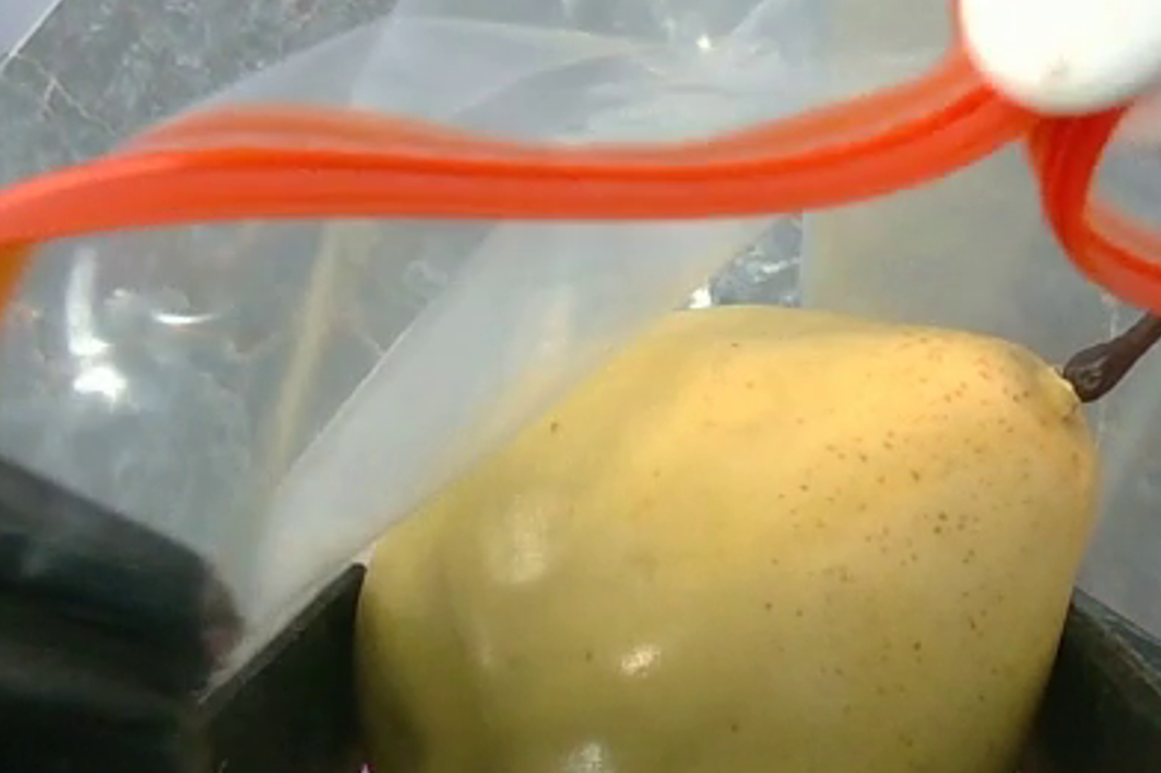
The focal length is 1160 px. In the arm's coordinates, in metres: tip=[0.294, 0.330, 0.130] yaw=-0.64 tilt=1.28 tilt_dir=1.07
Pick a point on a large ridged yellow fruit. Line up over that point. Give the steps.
Large ridged yellow fruit: pixel (703, 656)
Going straight down, the gripper lands at: (693, 584)
Gap right in the image ~ 0.020 m
Gap up in the image ~ -0.019 m
Image right, in the arm's axes = (cos(yaw), sin(yaw)) = (cos(-0.64), sin(-0.64)) = (0.802, -0.597)
Image up, in the arm's axes = (-sin(yaw), cos(yaw)) = (0.597, 0.802)
Move = gap right * image right + gap up * image up = 0.020 * (0.802, -0.597) + (-0.019) * (0.597, 0.802) = (0.005, -0.027) m
Goal = tip + move = (0.294, 0.330) + (0.005, -0.027) = (0.299, 0.303) m
Distance to move = sqrt(0.005**2 + (-0.027)**2) = 0.027 m
Lined up before the move (within 0.02 m)? 0.027 >= 0.02, so no
